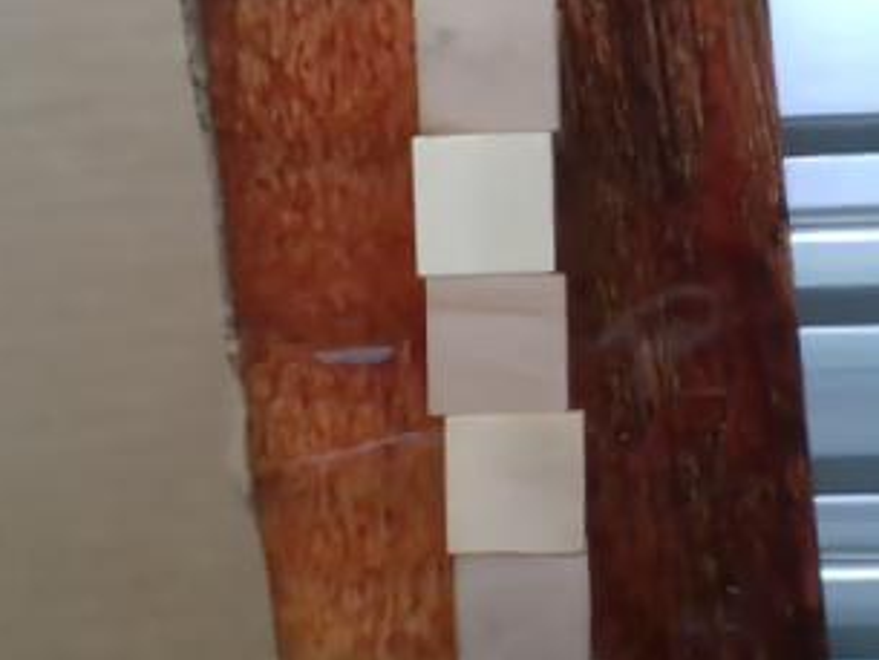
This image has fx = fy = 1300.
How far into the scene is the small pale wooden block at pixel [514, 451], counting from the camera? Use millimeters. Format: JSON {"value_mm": 275}
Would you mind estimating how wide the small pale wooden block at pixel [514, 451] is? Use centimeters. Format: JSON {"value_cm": 2.9}
